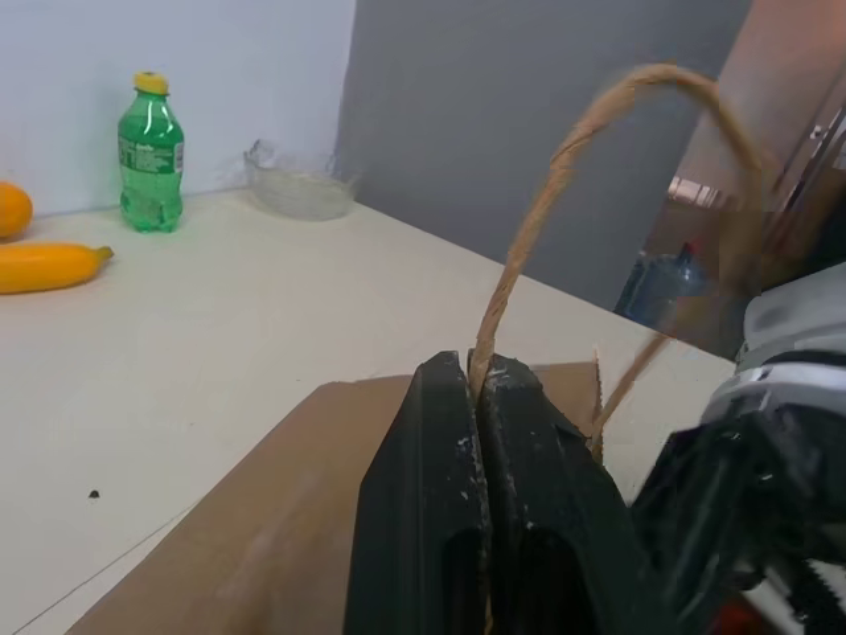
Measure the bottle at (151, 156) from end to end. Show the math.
Physical span ≈ 16.4 cm
Edges: (151, 73), (151, 230)
Span in pixels = 230 − 73 = 157 px
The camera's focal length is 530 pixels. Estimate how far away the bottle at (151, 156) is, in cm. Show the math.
Depth = focal length × physical span ÷ span in pixels = 530 × 16.4 ÷ 157 = 55.4 cm
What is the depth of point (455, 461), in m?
0.064
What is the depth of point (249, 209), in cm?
70.7
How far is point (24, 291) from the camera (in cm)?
43.0
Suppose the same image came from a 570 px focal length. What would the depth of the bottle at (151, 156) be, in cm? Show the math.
Depth = focal length × physical span ÷ span in pixels = 570 × 16.4 ÷ 157 = 59.5 cm
